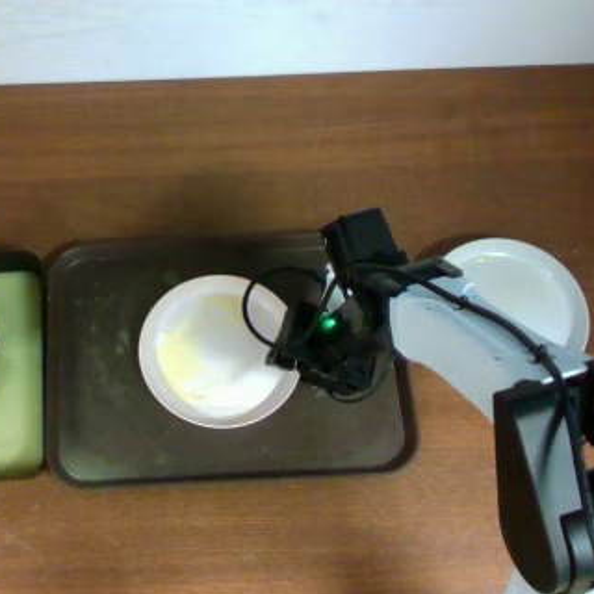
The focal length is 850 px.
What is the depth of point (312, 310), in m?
0.861
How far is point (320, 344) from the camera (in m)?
0.836
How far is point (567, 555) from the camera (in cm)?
48.1
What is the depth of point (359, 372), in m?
0.861
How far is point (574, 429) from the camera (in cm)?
52.7
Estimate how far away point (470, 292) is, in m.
0.648
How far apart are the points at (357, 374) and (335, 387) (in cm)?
2.7
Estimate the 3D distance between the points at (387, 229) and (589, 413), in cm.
28.6
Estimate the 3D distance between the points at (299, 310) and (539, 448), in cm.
39.1
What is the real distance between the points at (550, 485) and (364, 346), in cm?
31.4
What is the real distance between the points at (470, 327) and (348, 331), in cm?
20.6
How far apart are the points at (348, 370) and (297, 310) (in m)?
0.077
